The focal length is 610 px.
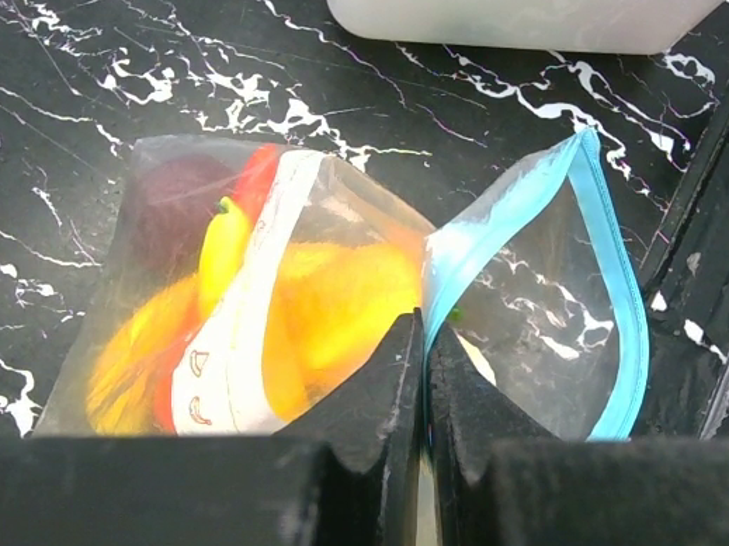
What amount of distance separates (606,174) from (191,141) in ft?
0.88

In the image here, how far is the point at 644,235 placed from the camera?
390 millimetres

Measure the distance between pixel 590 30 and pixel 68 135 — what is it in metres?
0.33

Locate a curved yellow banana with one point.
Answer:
[219,247]

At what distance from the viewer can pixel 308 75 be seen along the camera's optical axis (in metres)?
0.40

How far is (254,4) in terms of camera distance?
407 mm

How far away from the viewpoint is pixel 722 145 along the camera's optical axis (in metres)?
0.42

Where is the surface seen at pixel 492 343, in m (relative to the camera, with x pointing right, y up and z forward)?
(0.075, -0.041, 0.350)

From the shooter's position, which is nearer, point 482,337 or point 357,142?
point 482,337

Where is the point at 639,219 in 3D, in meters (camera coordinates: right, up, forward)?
(0.187, 0.036, 0.393)

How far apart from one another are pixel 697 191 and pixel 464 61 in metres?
0.19

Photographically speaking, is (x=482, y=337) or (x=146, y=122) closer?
(x=482, y=337)

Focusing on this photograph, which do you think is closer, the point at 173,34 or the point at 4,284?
the point at 4,284

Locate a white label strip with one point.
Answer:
(235, 334)

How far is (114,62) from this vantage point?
382 mm

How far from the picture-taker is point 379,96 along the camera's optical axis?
397 millimetres

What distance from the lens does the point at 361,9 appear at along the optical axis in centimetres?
36.6

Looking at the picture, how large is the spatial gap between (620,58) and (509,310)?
224 millimetres

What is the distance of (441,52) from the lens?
41.2cm
